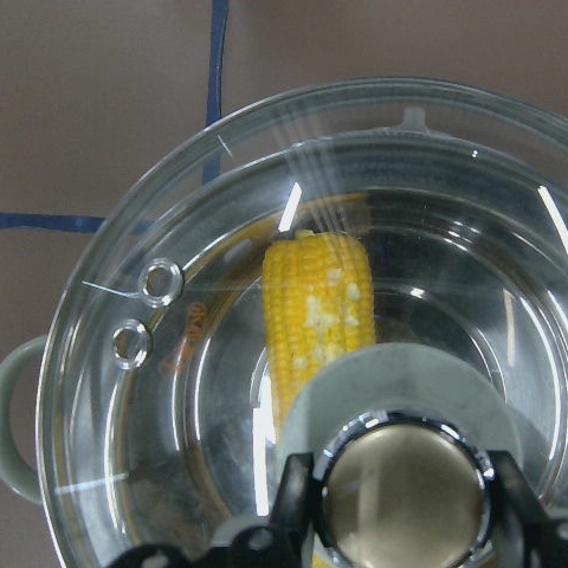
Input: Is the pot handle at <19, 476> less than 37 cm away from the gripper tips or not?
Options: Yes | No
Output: Yes
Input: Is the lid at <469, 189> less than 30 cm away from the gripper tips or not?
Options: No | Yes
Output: Yes
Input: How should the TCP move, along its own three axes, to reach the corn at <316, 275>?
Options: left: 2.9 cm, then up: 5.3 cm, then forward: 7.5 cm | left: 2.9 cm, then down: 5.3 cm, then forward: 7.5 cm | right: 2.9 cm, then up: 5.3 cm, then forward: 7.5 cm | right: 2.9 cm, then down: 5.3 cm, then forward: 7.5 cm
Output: left: 2.9 cm, then up: 5.3 cm, then forward: 7.5 cm
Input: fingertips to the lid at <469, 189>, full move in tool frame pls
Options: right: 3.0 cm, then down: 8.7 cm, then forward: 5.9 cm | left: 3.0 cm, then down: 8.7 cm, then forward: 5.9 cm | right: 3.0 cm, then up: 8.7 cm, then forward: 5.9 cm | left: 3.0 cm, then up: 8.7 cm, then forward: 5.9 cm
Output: right: 3.0 cm, then up: 8.7 cm, then forward: 5.9 cm
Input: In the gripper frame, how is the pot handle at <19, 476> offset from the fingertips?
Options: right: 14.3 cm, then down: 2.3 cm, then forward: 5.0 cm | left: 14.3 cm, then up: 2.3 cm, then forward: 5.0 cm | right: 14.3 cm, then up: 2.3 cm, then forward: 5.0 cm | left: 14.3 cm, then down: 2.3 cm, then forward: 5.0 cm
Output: left: 14.3 cm, then down: 2.3 cm, then forward: 5.0 cm
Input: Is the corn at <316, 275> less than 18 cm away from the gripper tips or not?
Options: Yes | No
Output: Yes
